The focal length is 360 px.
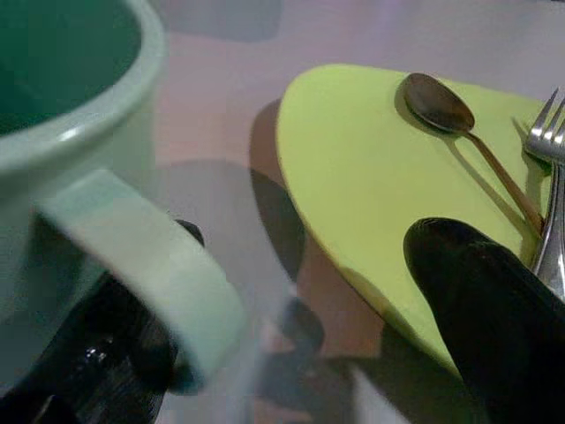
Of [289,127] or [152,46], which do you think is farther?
[289,127]

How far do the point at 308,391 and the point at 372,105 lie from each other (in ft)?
0.54

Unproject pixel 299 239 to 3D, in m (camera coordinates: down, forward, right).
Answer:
(0.013, 0.145, 0.007)

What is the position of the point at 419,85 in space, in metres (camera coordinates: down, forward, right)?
(-0.081, 0.232, 0.090)

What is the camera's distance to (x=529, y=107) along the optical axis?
0.809 feet

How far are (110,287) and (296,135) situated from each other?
0.12 meters

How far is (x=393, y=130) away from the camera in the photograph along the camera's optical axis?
204mm

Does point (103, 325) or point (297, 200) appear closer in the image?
point (103, 325)

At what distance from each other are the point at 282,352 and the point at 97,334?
0.07 metres

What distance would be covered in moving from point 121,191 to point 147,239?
10 mm

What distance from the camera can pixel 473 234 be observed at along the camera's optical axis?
8.3 cm

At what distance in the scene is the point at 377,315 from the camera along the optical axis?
127 mm

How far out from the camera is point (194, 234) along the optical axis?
0.09 metres

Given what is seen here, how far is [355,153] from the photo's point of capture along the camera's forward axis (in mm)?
180

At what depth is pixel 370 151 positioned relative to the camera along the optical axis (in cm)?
18.5

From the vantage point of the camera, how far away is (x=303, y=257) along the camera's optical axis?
0.456ft

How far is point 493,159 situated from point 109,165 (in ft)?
0.68

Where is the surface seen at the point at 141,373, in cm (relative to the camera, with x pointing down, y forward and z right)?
(3.0, 6.5, -2.6)

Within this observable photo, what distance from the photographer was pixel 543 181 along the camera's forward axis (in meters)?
0.20

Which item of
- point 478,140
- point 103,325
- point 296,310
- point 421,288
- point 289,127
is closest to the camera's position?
point 103,325

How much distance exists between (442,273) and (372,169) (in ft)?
0.33

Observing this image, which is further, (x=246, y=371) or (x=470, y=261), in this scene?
(x=246, y=371)

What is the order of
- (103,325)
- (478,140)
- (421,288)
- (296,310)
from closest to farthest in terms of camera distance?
(103,325) < (421,288) < (296,310) < (478,140)
